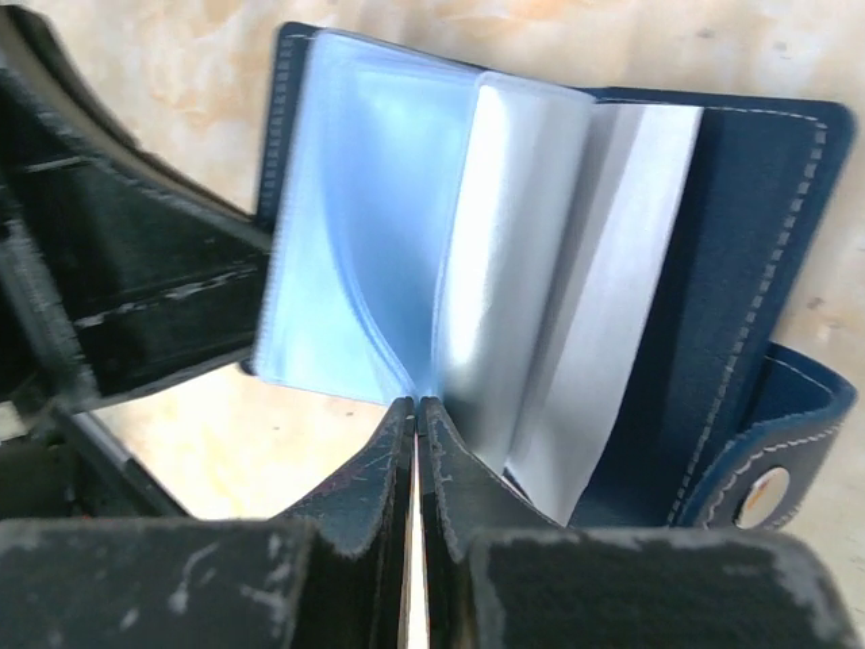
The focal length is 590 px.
Relative to the jaws, the side-to-side position of the card holder seen at [734, 406] is 2.9 inches right.
The scene depth at the card holder seen at [734, 406] is 5.3 inches.
